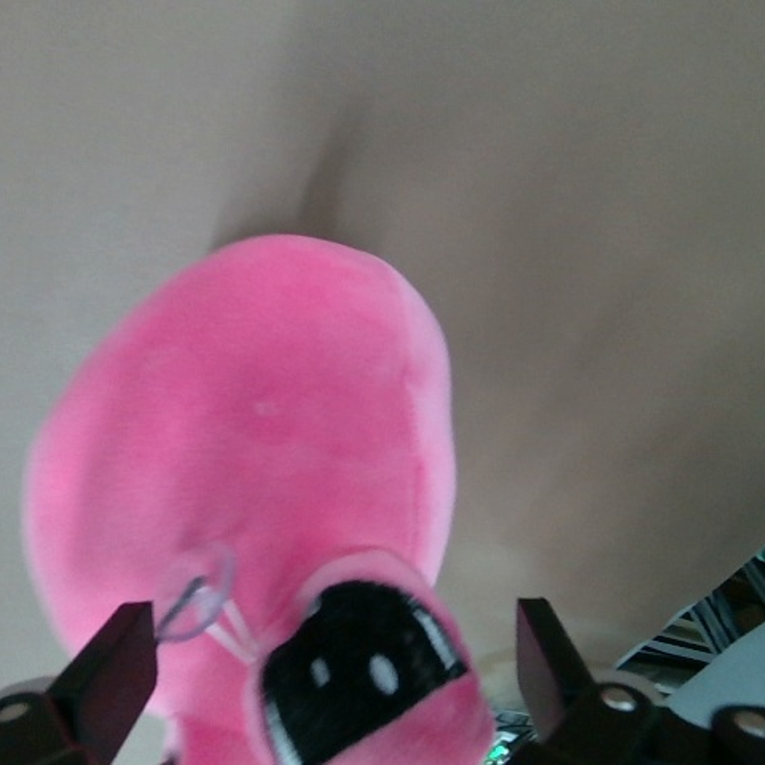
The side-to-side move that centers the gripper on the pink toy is 4.8cm left.
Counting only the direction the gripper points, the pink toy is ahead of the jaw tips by 11.4cm.
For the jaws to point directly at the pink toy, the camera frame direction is up.
